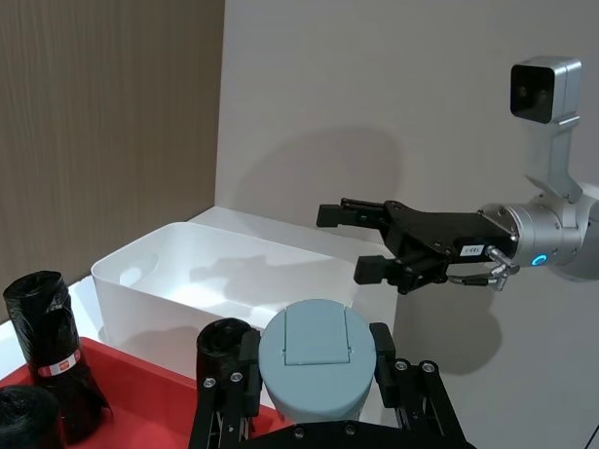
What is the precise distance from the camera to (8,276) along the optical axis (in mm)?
495

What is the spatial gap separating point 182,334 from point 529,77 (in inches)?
15.56

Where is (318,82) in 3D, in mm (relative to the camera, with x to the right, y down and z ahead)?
(40, -310, 828)

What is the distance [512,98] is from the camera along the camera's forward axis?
0.300 meters

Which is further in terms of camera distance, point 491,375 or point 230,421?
point 491,375

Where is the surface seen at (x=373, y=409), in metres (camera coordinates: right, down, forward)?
(0.086, 0.215, 0.447)

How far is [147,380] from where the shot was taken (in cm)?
37.1

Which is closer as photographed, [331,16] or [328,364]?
[328,364]

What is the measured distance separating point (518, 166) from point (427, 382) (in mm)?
764

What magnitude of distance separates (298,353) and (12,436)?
6.19 inches

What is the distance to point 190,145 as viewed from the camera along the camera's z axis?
2.729ft

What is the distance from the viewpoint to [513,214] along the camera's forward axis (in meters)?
0.322

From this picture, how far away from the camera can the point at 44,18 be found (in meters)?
0.461

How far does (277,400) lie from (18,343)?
18.59 inches

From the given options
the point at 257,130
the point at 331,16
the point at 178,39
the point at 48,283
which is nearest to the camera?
the point at 48,283

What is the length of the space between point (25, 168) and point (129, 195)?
20.4cm

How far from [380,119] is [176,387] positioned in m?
0.658

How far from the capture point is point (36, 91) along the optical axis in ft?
1.553

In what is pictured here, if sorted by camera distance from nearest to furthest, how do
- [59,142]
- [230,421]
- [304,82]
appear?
1. [230,421]
2. [59,142]
3. [304,82]

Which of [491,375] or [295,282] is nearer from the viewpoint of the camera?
[295,282]

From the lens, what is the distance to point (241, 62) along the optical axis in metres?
0.867

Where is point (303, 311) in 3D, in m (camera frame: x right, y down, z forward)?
(0.002, 0.039, 0.174)

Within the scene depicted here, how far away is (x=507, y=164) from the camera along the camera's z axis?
77.8 cm
